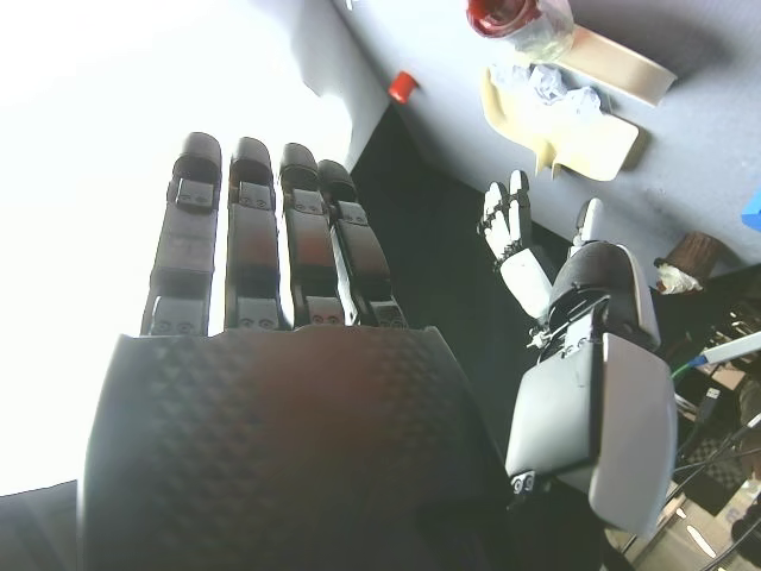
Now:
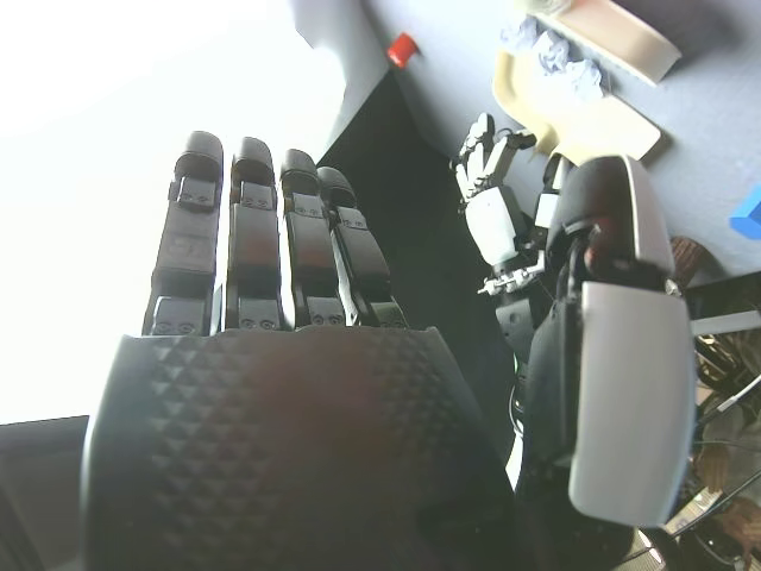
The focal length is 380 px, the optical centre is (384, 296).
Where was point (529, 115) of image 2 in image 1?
[533, 137]
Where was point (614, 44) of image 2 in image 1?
[613, 77]
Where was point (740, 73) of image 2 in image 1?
[733, 86]
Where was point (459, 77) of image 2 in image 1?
[460, 107]
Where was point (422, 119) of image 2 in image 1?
[425, 146]
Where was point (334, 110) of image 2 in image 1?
[344, 150]
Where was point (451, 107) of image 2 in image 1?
[453, 133]
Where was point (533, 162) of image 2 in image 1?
[539, 176]
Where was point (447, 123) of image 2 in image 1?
[450, 147]
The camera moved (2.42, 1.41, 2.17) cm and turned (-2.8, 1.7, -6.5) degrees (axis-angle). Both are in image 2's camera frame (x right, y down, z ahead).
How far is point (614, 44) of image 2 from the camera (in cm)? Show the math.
In image 1: (613, 77)
Lens distortion: too large to triangulate
Estimated depth ≈ 23.4 cm
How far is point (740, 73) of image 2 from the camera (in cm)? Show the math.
In image 1: (733, 86)
Lens distortion: too large to triangulate
Estimated depth ≈ 24.4 cm
